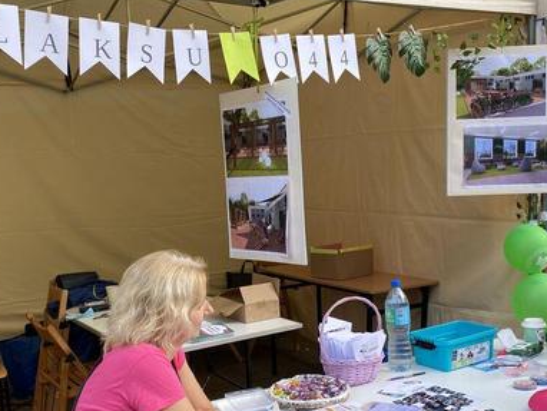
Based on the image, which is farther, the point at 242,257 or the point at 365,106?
the point at 365,106

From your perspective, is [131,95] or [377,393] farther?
[131,95]

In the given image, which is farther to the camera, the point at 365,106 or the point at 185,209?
the point at 185,209

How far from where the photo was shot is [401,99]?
4294 mm

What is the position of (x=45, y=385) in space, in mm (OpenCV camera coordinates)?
(-1287, 1016, 4012)

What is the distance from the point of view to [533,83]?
10.9ft

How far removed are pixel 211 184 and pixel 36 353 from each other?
1846mm

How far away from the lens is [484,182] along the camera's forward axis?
3.39 meters

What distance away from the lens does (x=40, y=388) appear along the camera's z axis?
3995mm

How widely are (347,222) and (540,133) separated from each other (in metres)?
1.83

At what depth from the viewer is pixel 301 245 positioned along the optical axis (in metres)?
3.39

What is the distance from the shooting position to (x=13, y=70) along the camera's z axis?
4.86 metres

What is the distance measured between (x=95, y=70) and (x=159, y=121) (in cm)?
59

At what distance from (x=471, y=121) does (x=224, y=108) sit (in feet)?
4.15

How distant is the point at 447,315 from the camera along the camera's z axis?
4101 mm

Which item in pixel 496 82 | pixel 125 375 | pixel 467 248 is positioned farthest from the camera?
pixel 467 248

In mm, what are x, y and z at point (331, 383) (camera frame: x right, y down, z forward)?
(188, 575, 2308)

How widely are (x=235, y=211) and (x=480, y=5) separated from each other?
155 cm

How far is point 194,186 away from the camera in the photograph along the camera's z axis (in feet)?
18.2

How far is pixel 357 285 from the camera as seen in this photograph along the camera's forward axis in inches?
168

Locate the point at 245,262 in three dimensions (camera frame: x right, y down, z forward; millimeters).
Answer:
(-219, 451, 5654)

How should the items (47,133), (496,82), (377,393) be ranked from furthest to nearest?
(47,133) > (496,82) > (377,393)

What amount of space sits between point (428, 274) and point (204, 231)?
201 centimetres
